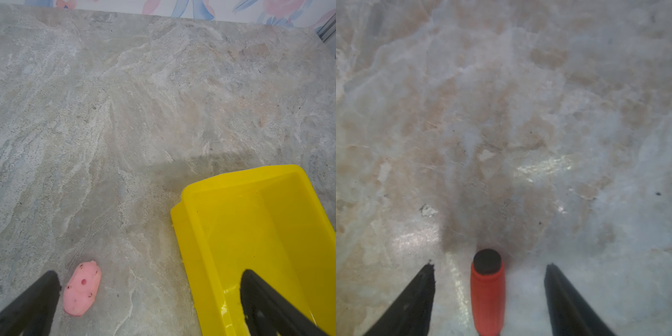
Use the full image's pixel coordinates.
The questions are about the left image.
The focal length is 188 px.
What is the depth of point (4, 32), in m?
0.300
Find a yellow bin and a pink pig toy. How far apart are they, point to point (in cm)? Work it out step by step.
Yellow bin: pixel (263, 232), depth ≈ 27.5 cm
Pink pig toy: pixel (82, 288), depth ≈ 18.2 cm
Gap in the image plane ≈ 23.3 cm
Depth gap = 27.5 - 18.2 = 9.3 cm
Distance = √(gap in the image plane² + depth gap²) = √(23.3² + 9.3²) = 25.1 cm
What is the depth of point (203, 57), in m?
0.391
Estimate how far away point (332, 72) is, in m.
0.485
